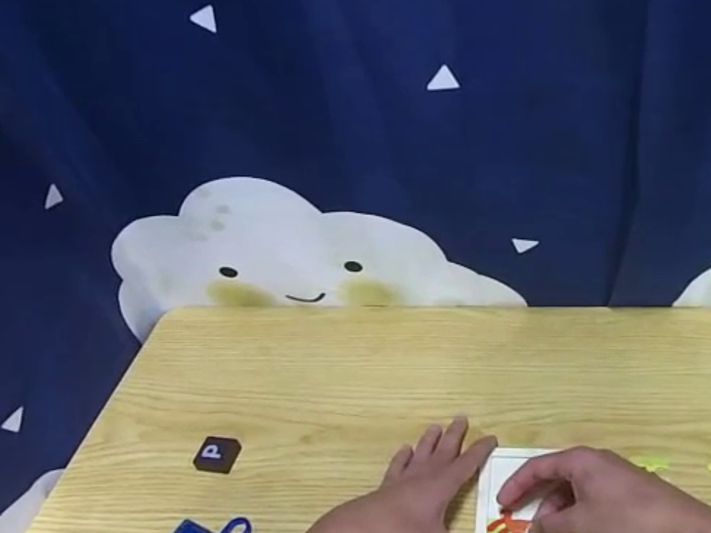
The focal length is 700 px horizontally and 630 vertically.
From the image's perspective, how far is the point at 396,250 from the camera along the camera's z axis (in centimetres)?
67.8

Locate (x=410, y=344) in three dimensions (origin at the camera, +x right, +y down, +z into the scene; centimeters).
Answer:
(5.7, 8.8, 71.0)

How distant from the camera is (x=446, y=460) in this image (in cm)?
58.0

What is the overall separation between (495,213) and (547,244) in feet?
0.209

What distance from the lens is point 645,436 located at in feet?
1.867

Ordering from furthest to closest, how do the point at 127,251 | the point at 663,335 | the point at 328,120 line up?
the point at 127,251 > the point at 663,335 > the point at 328,120

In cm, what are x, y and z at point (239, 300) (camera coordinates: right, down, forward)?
(-12.4, 4.1, 79.6)

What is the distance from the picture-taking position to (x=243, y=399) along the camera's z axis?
2.302 ft

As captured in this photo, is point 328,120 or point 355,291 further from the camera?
point 355,291

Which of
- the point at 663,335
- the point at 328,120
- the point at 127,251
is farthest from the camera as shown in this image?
the point at 127,251

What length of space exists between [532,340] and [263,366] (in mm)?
273

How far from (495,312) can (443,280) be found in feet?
0.232

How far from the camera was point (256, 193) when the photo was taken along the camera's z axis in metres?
0.649

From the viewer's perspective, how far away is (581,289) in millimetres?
672

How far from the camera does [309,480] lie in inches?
23.76

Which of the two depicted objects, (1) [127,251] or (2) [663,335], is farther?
(1) [127,251]

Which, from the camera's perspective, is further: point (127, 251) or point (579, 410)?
point (127, 251)

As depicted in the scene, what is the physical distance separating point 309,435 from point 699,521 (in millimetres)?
345

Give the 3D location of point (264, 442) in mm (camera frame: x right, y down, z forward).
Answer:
(-78, 174, 648)

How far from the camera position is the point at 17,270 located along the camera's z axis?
2.056 ft

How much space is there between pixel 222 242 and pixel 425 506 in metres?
0.358

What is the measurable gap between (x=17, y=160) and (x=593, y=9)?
1.584 feet

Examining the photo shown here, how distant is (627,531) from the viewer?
0.422 m
